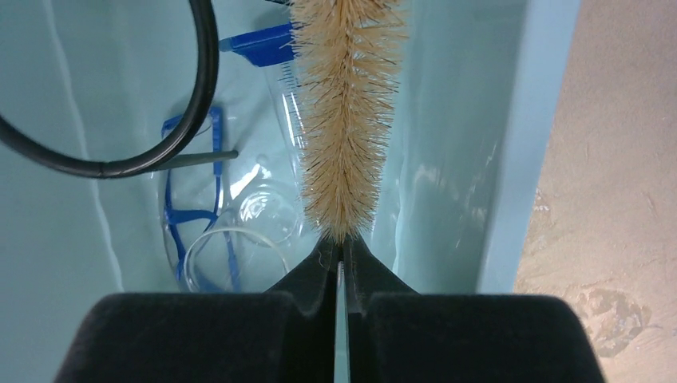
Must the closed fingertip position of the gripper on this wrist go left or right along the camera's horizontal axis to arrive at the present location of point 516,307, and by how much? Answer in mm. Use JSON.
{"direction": "right", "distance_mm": 19}

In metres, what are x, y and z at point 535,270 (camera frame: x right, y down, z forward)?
(0.145, 0.055, 0.262)

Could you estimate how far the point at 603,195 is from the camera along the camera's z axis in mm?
239

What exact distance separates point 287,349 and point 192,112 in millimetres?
80

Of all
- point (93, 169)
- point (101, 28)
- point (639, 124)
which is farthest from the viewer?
point (639, 124)

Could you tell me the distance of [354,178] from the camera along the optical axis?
0.109m

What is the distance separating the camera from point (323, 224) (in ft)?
0.383

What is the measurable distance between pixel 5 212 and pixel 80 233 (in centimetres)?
4.1

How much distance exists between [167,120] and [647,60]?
11.82 inches

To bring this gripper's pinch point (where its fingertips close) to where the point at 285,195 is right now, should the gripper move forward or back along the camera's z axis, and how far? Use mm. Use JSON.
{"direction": "forward", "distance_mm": 89}

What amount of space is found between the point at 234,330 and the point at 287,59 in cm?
17.0

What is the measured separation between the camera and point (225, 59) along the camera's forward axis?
209 millimetres

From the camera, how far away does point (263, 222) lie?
0.247 meters

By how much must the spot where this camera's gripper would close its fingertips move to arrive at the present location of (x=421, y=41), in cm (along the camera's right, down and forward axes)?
(4.3, -9.9, 3.7)

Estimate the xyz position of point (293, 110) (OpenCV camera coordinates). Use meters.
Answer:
(-0.032, -0.054, 0.217)

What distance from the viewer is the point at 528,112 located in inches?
3.08

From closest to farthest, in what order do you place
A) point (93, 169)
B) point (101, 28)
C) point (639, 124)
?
point (93, 169)
point (101, 28)
point (639, 124)

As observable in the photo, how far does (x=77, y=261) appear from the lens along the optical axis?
18.6 centimetres

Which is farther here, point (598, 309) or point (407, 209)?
point (598, 309)

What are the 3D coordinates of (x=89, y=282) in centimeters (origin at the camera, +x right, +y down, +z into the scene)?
(-14.5, 4.9, 19.4)

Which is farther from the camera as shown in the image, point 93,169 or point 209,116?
point 209,116

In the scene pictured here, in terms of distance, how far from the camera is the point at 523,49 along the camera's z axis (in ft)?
0.249

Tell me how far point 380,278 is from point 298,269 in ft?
0.076

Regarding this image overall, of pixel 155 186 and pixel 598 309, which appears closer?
pixel 155 186

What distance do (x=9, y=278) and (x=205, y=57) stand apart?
0.145 meters

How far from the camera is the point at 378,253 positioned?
0.249 meters

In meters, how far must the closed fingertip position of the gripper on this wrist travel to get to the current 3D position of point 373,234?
0.097
